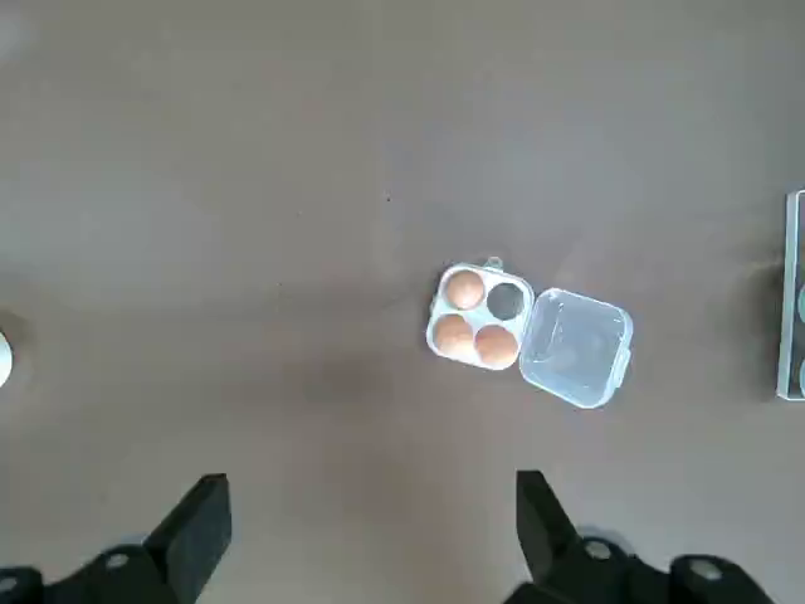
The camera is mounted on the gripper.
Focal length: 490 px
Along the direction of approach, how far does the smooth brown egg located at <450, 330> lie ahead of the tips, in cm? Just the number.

36.2

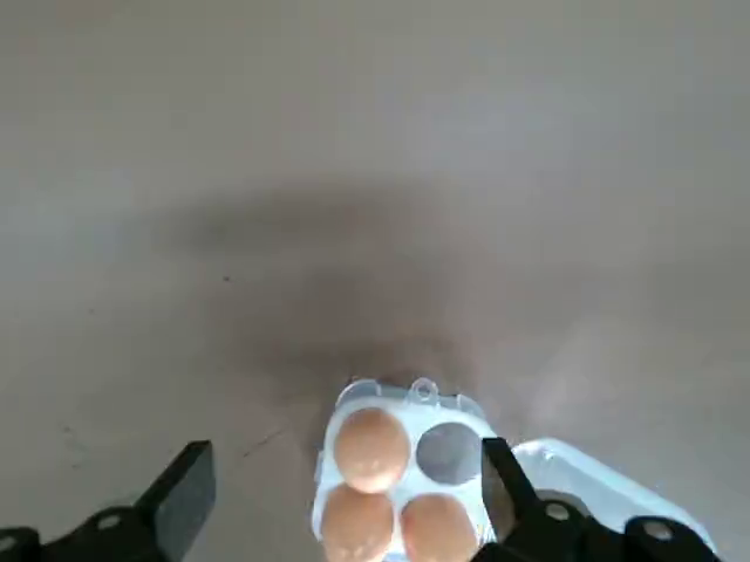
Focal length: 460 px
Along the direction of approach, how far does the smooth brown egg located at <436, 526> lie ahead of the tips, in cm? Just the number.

9.0

